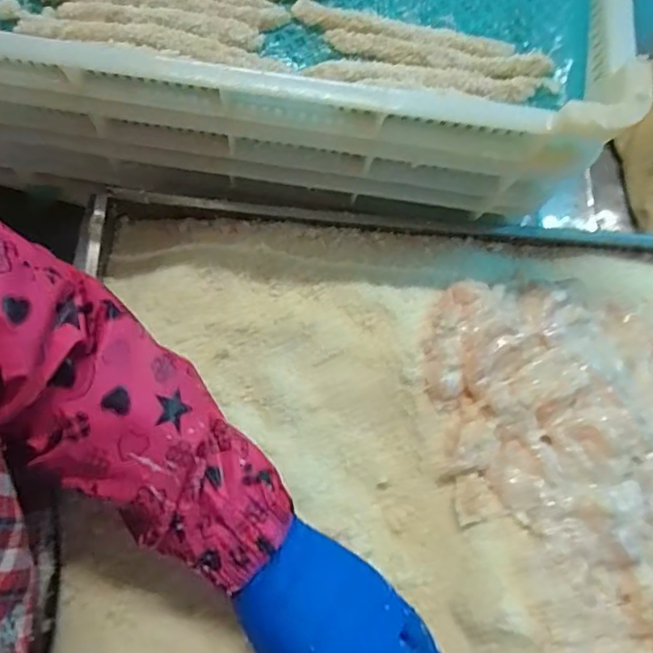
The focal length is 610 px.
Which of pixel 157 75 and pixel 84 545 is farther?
pixel 84 545

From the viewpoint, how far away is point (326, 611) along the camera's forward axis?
35.2cm

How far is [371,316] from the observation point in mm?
449

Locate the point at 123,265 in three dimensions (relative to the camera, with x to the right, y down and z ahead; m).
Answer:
(-0.167, -0.052, 0.483)

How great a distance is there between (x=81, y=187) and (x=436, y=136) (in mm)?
323

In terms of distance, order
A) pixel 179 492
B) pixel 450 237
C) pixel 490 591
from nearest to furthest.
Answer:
pixel 179 492
pixel 490 591
pixel 450 237

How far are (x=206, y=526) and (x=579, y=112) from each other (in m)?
0.301

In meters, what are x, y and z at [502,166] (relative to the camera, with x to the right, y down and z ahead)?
(0.114, -0.107, 0.397)

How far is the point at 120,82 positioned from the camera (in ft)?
1.190

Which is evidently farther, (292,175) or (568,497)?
(292,175)

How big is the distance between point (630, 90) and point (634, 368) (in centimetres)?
19.6

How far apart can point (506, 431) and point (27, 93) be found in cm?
38.6

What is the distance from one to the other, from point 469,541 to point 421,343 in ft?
0.402

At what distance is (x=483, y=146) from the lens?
1.261 ft

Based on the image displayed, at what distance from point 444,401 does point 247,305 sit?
154 mm

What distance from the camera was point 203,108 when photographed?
1.236 feet

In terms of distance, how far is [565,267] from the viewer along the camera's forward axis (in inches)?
19.71

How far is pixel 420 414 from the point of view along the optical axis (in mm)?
433

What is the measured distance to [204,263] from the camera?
1.516 feet

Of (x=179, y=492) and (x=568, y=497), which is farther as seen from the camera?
(x=568, y=497)

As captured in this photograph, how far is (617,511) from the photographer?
15.77 inches

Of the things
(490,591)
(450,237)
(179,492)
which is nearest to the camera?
(179,492)

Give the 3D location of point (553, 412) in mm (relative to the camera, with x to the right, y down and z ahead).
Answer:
(141, 49, 415)
